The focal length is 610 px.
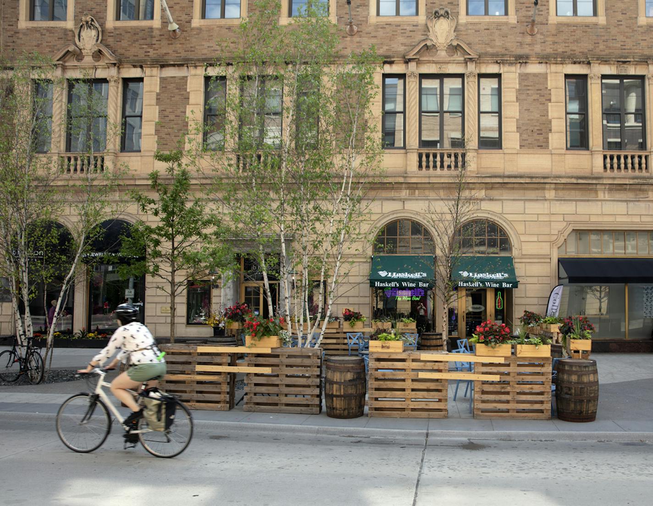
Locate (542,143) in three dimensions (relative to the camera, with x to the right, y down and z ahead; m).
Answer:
(6.97, -3.54, 19.83)

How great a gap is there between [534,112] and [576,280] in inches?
221

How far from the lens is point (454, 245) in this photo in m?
18.3

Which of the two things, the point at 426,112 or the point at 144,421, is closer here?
the point at 144,421

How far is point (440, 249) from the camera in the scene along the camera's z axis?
19.3 metres

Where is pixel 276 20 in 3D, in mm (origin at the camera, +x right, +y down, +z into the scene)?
(-1059, -4954, 13086)

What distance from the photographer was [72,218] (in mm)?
20641

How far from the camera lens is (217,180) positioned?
12109 millimetres

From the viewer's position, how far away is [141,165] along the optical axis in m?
20.5

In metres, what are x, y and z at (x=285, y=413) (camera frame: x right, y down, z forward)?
(-0.65, 2.59, 9.92)

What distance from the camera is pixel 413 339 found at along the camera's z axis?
1507cm

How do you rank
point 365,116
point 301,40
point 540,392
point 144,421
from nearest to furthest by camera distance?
point 144,421 → point 540,392 → point 301,40 → point 365,116

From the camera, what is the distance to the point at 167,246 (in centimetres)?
1986

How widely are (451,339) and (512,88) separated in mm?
8415

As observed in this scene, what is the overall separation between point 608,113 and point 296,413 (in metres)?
15.7

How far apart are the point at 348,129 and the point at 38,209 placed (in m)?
7.01

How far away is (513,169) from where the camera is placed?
778 inches

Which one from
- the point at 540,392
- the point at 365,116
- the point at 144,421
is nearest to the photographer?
the point at 144,421

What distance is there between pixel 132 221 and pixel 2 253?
662cm

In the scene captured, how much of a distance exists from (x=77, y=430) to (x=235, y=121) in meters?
7.98

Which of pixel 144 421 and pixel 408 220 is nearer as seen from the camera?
pixel 144 421

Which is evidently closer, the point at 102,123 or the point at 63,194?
the point at 63,194

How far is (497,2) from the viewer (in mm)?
20406
